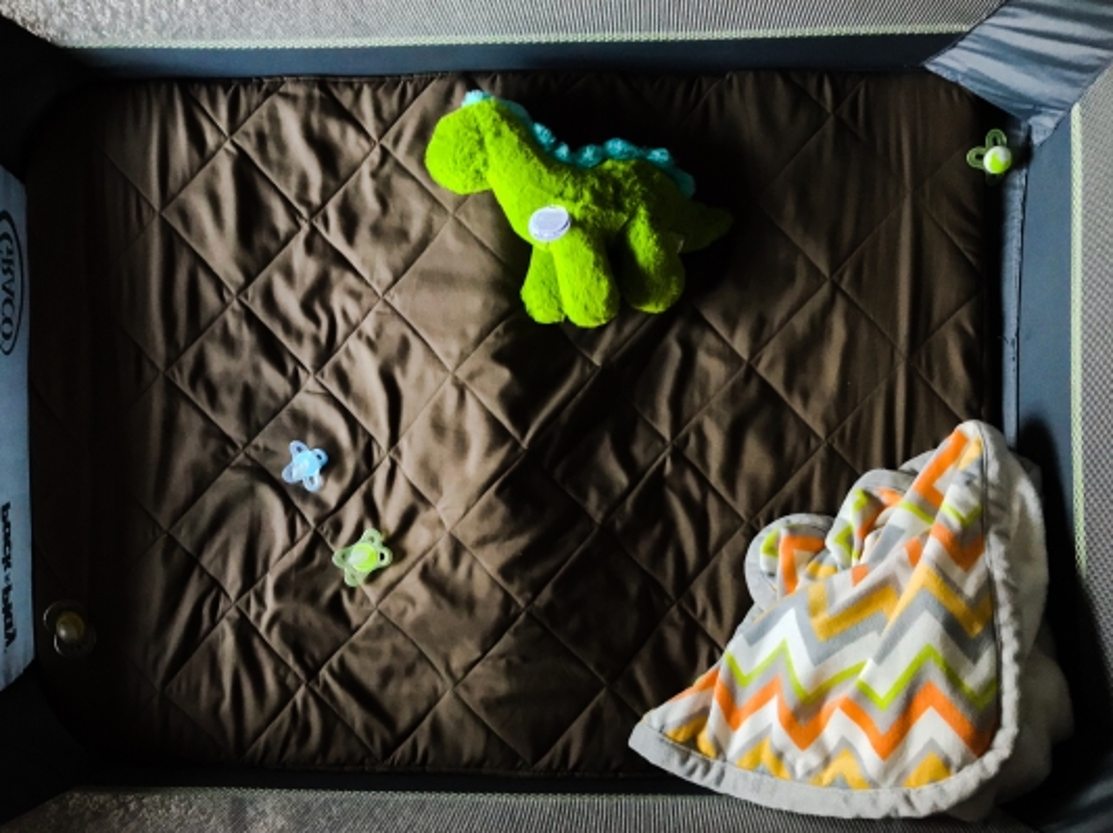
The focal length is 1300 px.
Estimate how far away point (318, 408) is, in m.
1.304
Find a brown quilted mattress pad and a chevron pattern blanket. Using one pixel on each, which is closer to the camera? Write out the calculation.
Brown quilted mattress pad: at (462, 408), depth ≈ 127.9 cm
Chevron pattern blanket: at (878, 648), depth ≈ 113.7 cm
Compare the depths: 113.7 < 127.9
Closer to the camera: chevron pattern blanket
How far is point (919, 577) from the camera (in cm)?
113.9
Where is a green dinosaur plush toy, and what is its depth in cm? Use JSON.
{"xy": [577, 209], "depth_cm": 118.9}
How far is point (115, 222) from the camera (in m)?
1.326
